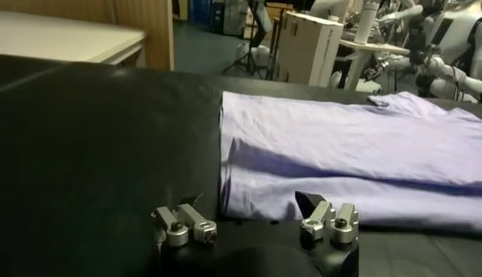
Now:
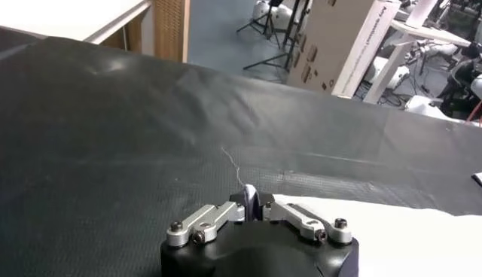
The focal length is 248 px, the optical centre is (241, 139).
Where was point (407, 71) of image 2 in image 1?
[379, 86]
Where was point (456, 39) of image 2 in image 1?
[400, 49]
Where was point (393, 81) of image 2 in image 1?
hidden
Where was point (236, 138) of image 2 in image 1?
[201, 102]
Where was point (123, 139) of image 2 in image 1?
[127, 104]
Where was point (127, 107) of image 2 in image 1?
[128, 91]
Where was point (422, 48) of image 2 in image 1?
[383, 64]
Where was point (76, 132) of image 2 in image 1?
[97, 102]
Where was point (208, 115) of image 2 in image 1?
[182, 93]
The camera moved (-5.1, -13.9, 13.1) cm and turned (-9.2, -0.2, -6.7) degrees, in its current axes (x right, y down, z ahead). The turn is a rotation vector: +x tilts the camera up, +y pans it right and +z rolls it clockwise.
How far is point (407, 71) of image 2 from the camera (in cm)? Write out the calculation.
In image 1: (379, 86)
Lens distortion: small
Without the rotation = (379, 86) rotated by (9.2, 0.2, 6.7) degrees = (394, 60)
Parallax in x = 394 − 407 = -13 px
Pixels from centre = 394 − 241 = 153 px
Depth = (focal length × move right − pixels from centre × move ahead) / parallax = (248 × (-5.1) − 153 × 13.1) / (-13) = (-1264.8 − 2004.3) / (-13) = -3269.1 / (-13) = 251.5 cm
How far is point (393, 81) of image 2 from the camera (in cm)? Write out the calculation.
In image 1: hidden, so can't triangulate
Depth ≈ 249.5 cm
